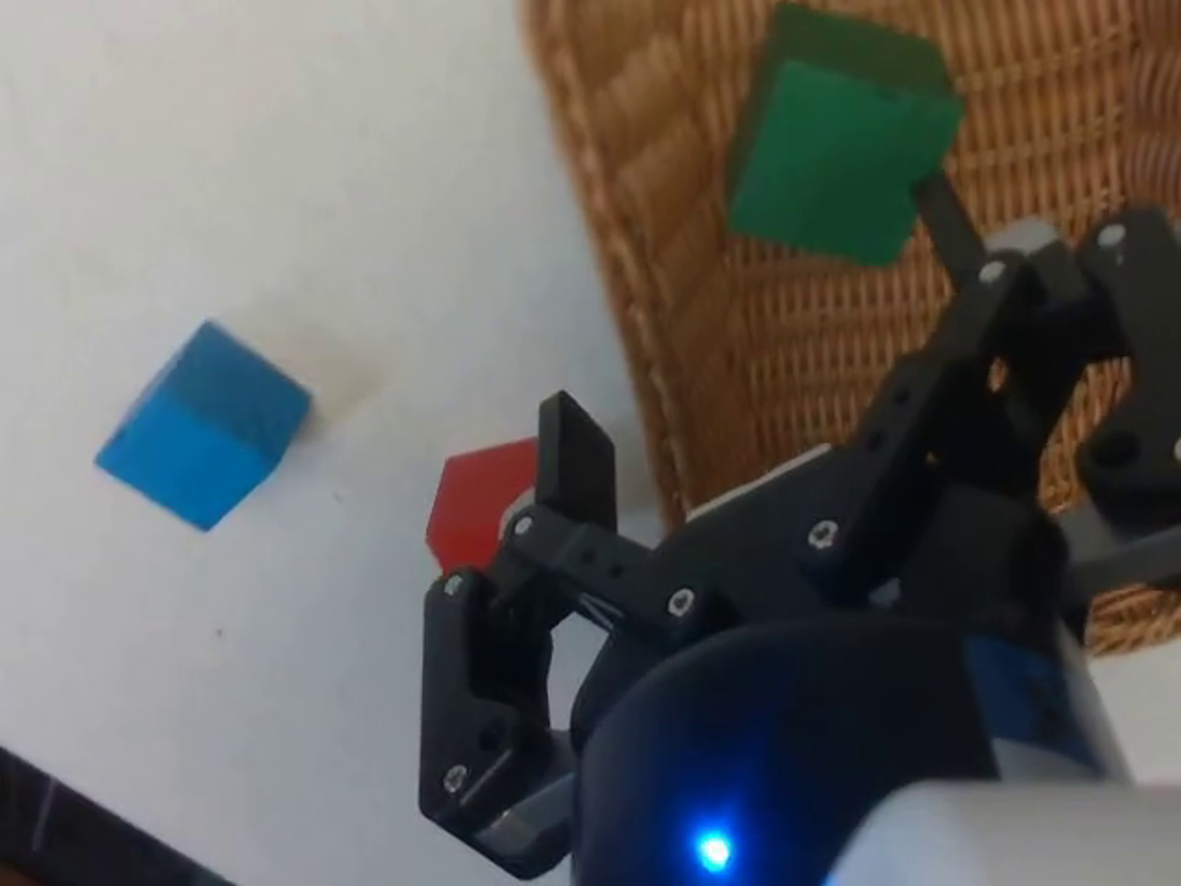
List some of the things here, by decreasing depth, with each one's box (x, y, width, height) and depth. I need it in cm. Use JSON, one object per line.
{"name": "red cube", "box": [426, 437, 111, 135], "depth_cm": 43.8}
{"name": "blue cube", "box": [96, 323, 214, 207], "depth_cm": 40.5}
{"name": "brown wicker basket", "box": [524, 0, 657, 653], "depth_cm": 40.5}

